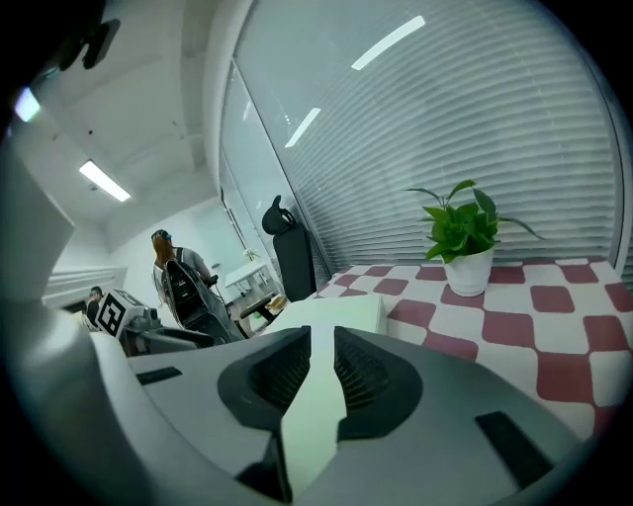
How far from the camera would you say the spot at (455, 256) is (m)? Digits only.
0.185
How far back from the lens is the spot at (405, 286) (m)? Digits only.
0.343
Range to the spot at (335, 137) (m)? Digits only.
0.439
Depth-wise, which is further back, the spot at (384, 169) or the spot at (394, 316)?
spot at (384, 169)
